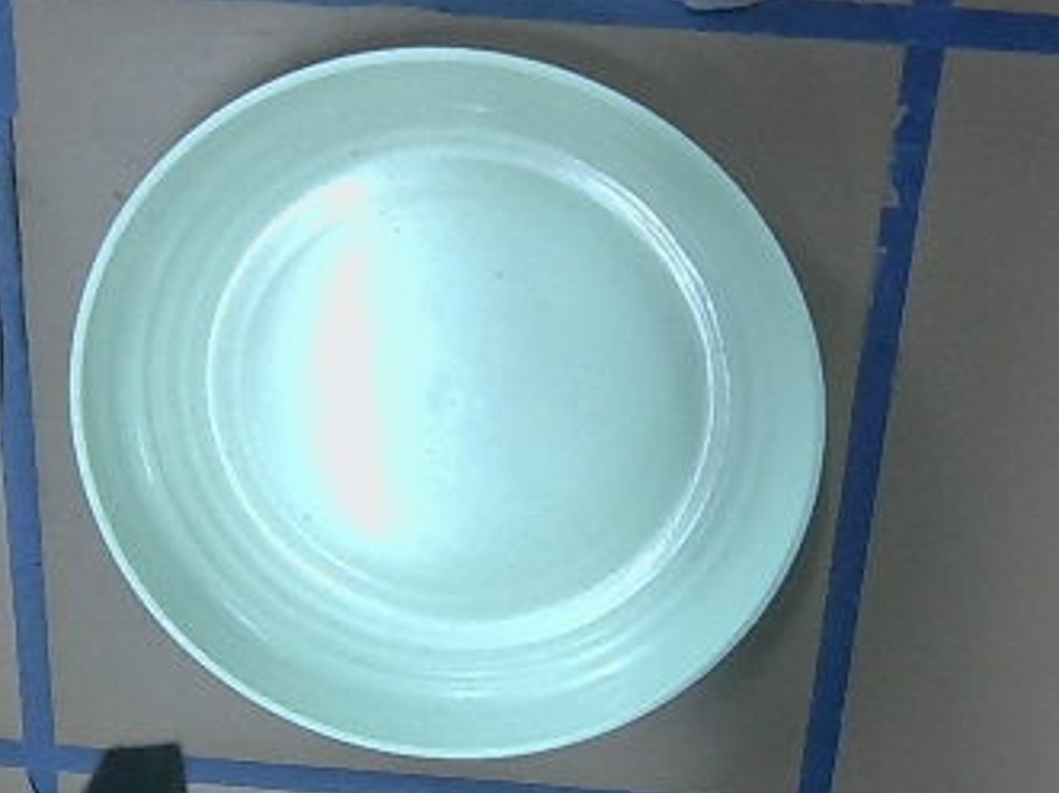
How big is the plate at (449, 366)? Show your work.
Actual size ≈ 19.7 cm
Opposite edges: (71, 402), (823, 402)
Size in the image = 823 - 71 = 752 px
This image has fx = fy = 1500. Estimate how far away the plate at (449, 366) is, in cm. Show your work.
Distance = focal length * actual size / size in the image = 1500 * 19.7 / 752 = 39.3 cm
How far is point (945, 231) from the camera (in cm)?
39.0
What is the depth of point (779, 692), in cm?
44.1
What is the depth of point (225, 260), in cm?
39.3
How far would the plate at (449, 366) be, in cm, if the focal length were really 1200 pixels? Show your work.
Distance = focal length * actual size / size in the image = 1200 * 19.7 / 752 = 31.4 cm
